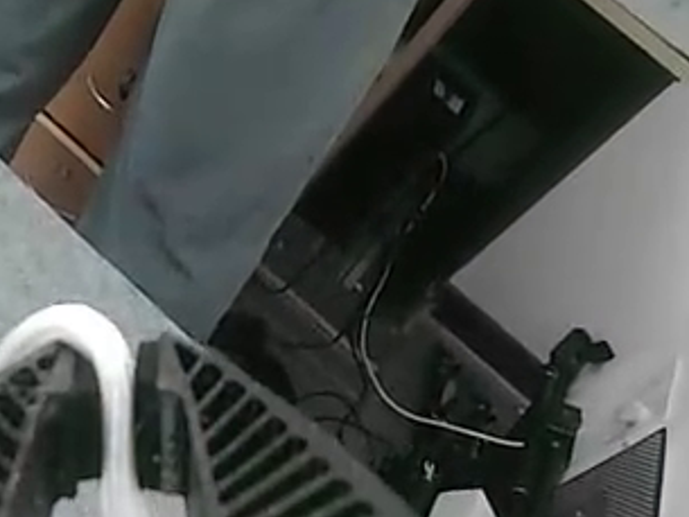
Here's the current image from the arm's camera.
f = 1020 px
> Is the gap between the camera and the spot at <588, 355> smaller than 1 m? Yes or no?
no
> Is the camera closer to the spot at <489, 143> than to the spot at <184, 393>? Yes or no?
no
> Compared with the spot at <394, 170>, is the spot at <227, 12> closer to the camera? Yes or no?
yes
> Quick one: depth of the spot at <231, 89>? (in m)
0.682 m
> Tell me the distance from the camera to the spot at <301, 136>. (in m)
0.717 m
> how far apart the spot at <489, 143> and the spot at <588, 355>
(in m)
0.348 m
